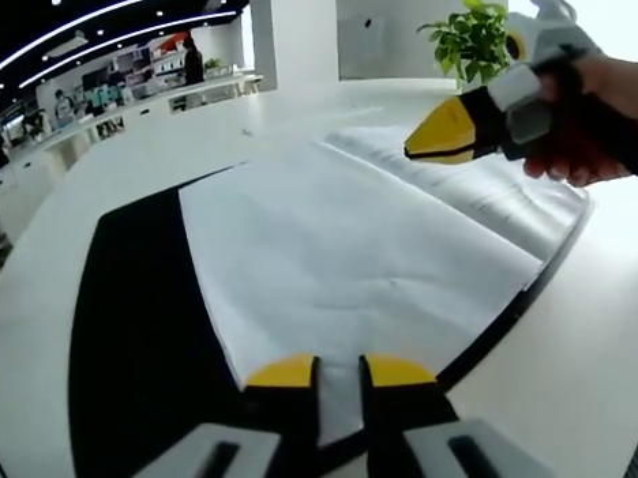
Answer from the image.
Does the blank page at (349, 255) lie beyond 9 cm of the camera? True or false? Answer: true
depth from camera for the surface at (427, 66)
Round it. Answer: about 237 cm
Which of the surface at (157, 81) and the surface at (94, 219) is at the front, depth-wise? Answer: the surface at (94, 219)
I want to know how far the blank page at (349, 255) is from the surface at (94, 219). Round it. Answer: about 31 cm
